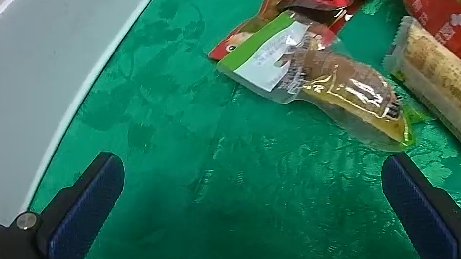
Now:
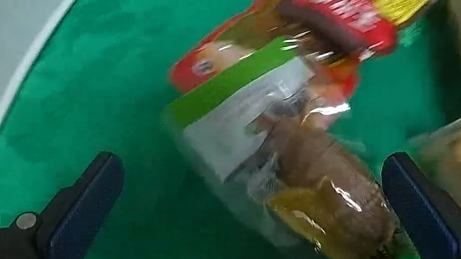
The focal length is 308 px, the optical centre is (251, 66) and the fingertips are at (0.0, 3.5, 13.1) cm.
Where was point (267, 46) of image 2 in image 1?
[275, 19]
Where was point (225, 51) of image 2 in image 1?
[244, 37]
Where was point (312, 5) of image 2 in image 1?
out of view
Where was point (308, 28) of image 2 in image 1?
[296, 10]
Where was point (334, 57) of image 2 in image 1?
[319, 21]
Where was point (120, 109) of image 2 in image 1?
[177, 81]
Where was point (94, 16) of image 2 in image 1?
[147, 34]
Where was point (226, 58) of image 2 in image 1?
[245, 39]
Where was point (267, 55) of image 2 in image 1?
[277, 23]
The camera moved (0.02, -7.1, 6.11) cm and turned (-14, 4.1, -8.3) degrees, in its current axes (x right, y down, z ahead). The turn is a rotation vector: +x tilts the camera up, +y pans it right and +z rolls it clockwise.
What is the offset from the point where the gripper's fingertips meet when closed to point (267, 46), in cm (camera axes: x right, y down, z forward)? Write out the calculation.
Same point in image 1: (275, 19)
Lens distortion: small
Corrected for the turn = (275, 19) rotated by (14, -4.1, 8.3) degrees = (266, -59)
Parallax in y = -59 - 46 = -105 px
Pixels from centre = -59 - 66 = -125 px
Depth = (focal length · move down - pixels from centre · move ahead) / parallax = (308 · (-7.1) - (-125) · 6.11) / (-105) = (-2186.8 - (-763.75)) / (-105) = -1423.05 / (-105) = 13.6 cm
Right of the camera = (x - centre x) · depth / focal length = (267 - 251) · 13.6 / 308 = 0.7 cm
Down from the camera = (y - centre y) · depth / focal length = (46 - 66) · 13.6 / 308 = -0.9 cm
From the fingertips = (right, down, depth) - fingertips = (0.7, -0.9, 13.6) - (0.0, 3.5, 13.1) = (0.7, -4.4, 0.5) cm
Between the fingers? no
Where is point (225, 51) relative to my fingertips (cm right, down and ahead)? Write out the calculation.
Same point in image 1: (244, 37)
Lens distortion: small
Corrected for the turn = (244, 37) rotated by (14, -4.1, 8.3) degrees = (231, -45)
Parallax in y = -45 - 51 = -96 px
Pixels from centre = -45 - 66 = -111 px
Depth = (focal length · move down - pixels from centre · move ahead) / parallax = (308 · (-7.1) - (-111) · 6.11) / (-96) = (-2186.8 - (-678.21)) / (-96) = -1508.59 / (-96) = 15.7 cm
Right of the camera = (x - centre x) · depth / focal length = (225 - 251) · 15.7 / 308 = -1.3 cm
Down from the camera = (y - centre y) · depth / focal length = (51 - 66) · 15.7 / 308 = -0.8 cm
From the fingertips = (right, down, depth) - fingertips = (-1.3, -0.8, 15.7) - (0.0, 3.5, 13.1) = (-1.3, -4.3, 2.6) cm
Between the fingers? no
